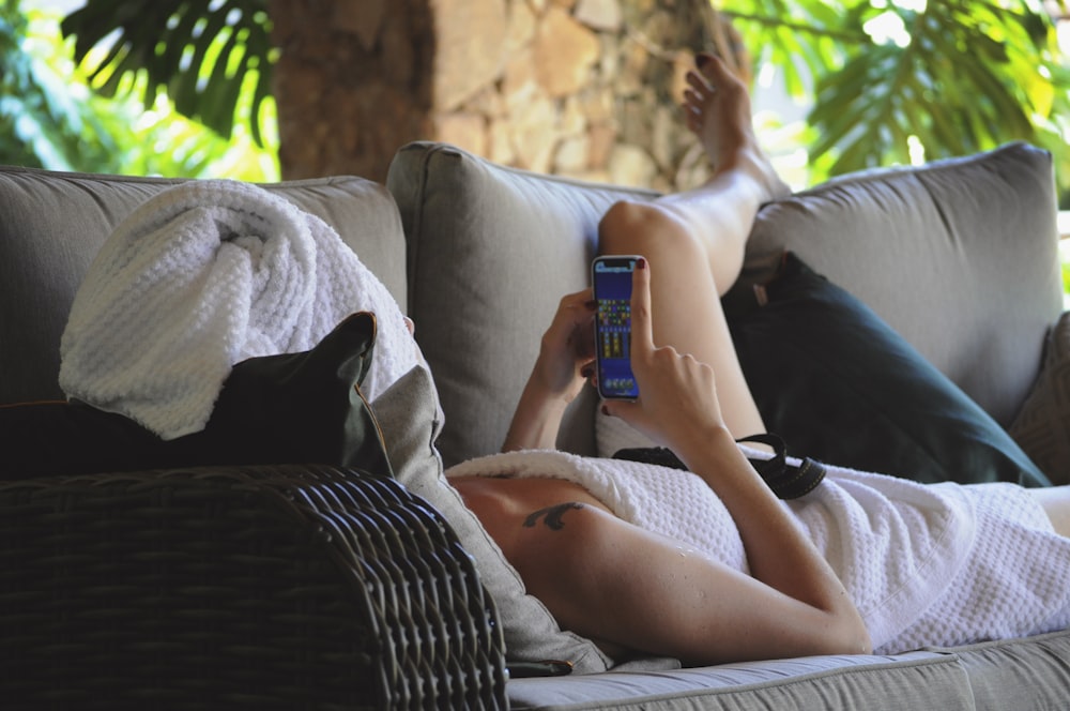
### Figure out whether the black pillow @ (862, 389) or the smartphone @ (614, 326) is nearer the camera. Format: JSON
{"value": "smartphone"}

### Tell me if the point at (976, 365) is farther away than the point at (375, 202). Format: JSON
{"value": true}

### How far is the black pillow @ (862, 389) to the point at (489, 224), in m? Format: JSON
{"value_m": 0.50}

